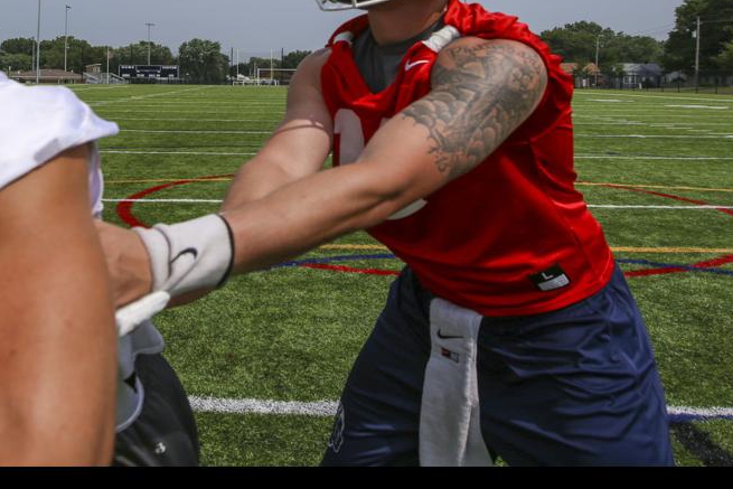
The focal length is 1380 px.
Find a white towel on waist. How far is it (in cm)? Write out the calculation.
Position in the image: (451, 393)
Endpoints: (451, 466), (453, 303)
Span in the image = √((453 − 451)² + (466 − 303)²) = 163 px
Actual span ≈ 24.8 cm
Distance from the camera = focal length × actual span / span in the image = 1380 × 24.8 / 163 = 210.0 cm
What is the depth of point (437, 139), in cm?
171.5
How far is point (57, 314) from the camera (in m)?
1.082
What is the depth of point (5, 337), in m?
1.058
